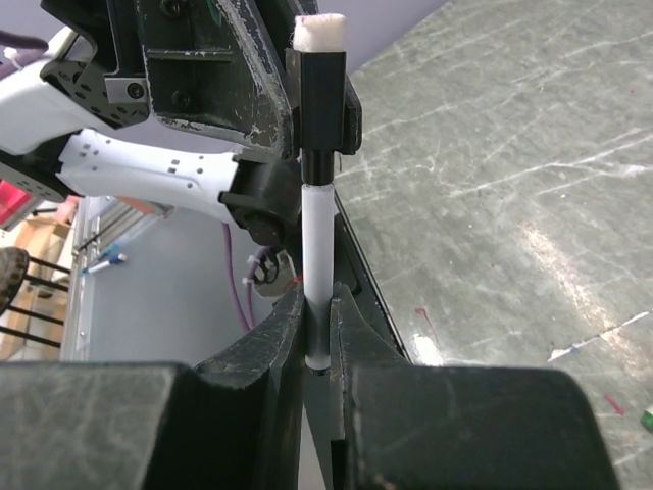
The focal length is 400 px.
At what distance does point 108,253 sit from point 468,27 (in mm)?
747

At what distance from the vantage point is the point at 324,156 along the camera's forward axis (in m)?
0.10

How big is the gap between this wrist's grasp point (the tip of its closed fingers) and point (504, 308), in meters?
0.27

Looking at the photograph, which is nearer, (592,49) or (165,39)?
(165,39)

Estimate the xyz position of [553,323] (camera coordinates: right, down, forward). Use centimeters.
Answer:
(18.7, 6.8, 34.0)

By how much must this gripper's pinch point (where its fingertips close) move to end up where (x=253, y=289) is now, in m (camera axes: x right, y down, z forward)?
(-0.102, 0.043, 0.386)

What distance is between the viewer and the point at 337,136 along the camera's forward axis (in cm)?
10.0

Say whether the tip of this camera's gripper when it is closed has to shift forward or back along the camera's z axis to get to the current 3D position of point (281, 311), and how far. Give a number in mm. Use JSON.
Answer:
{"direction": "back", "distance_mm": 39}

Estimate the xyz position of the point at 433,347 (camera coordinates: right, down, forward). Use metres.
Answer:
(0.095, 0.100, 0.384)

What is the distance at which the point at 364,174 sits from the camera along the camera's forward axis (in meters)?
0.53

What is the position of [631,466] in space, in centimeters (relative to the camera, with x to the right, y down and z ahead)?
(20.7, 15.5, 27.7)

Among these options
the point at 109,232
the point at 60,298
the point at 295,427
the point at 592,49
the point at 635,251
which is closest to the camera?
the point at 295,427

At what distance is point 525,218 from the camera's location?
392mm

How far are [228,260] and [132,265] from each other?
0.878ft

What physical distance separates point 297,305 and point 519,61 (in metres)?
0.49

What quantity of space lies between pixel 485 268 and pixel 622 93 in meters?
0.23

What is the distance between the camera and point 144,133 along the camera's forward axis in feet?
2.12

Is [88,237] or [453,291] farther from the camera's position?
[88,237]

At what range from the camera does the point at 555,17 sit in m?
0.48

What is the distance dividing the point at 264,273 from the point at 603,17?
1.629 feet

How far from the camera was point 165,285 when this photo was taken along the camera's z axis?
647 mm

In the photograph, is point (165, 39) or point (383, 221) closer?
point (165, 39)

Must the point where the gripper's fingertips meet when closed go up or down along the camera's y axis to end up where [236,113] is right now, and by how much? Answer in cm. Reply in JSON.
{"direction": "up", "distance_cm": 5.7}

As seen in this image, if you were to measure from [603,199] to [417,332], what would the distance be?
21.0cm

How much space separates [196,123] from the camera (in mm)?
133

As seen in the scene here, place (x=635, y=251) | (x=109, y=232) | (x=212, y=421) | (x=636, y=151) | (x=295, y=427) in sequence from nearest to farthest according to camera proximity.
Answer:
(x=212, y=421) → (x=295, y=427) → (x=635, y=251) → (x=636, y=151) → (x=109, y=232)

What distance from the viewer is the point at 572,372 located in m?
0.32
